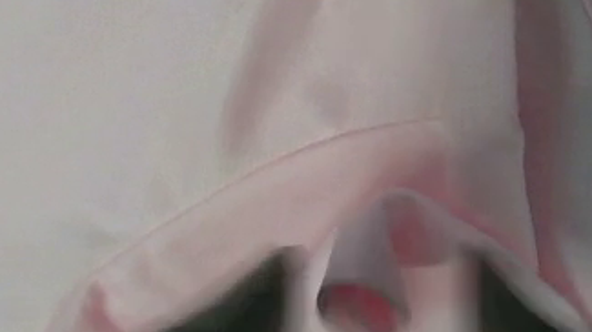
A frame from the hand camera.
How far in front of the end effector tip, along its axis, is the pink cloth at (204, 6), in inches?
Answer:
The approach depth from the fingertips to the pink cloth at (204, 6) is about 2.7 in.
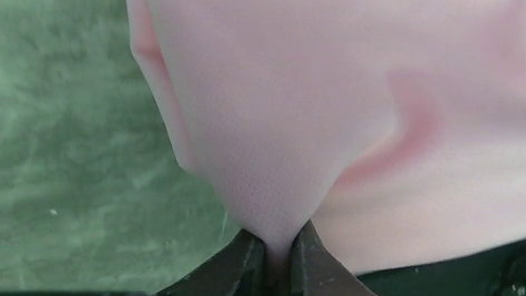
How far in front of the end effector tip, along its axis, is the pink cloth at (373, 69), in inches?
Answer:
The approach depth from the fingertips to the pink cloth at (373, 69) is about 3.7 in.
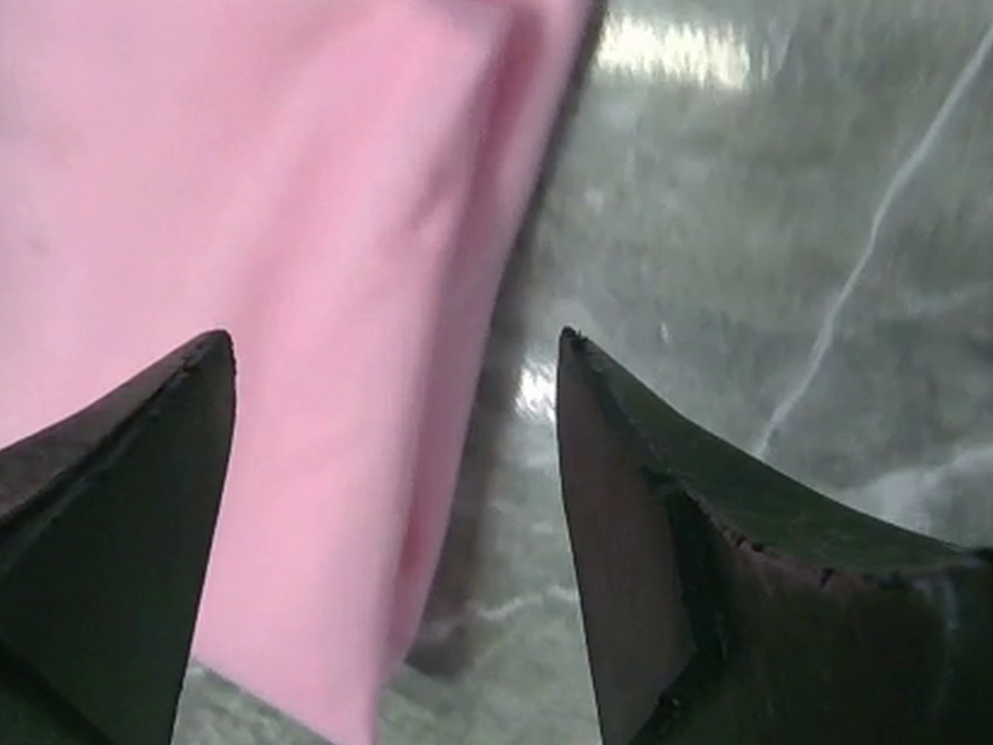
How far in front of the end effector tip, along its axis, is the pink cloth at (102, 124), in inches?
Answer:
The approach depth from the fingertips to the pink cloth at (102, 124) is about 4.0 in.
